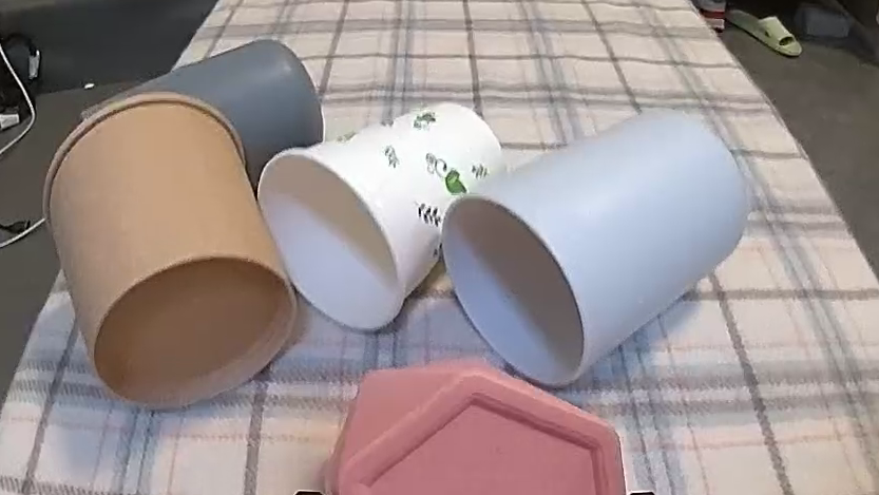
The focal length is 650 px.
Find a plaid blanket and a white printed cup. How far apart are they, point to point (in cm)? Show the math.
Plaid blanket: pixel (775, 408), depth ≈ 22.7 cm
White printed cup: pixel (352, 208), depth ≈ 21.0 cm
Offset in the image plane ≈ 16.9 cm
Depth offset = 22.7 − 21.0 = 1.7 cm
Distance = √(offset in the image plane² + depth offset²) = √(16.9² + 1.7²) = 17.0 cm
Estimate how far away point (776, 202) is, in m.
0.304
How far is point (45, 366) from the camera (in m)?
0.235
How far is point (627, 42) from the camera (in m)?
0.411
